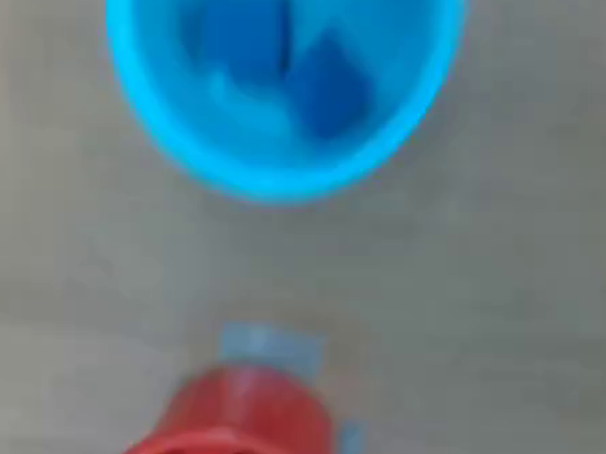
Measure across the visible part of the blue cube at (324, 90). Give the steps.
Physical size: about 2.8 cm
Opposite edges: (294, 113), (357, 67)
Apparent size = sqrt((357 - 294)^2 + (113 - 67)^2) = 78 px
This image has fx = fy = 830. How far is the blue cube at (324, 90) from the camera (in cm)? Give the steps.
Depth = focal length * physical size / apparent size = 830 * 2.8 / 78 = 29.8 cm
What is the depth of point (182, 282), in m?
0.35
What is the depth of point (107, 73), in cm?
32.4
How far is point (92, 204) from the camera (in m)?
0.34
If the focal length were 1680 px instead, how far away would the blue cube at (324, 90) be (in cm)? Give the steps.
Depth = focal length * physical size / apparent size = 1680 * 2.8 / 78 = 60.3 cm
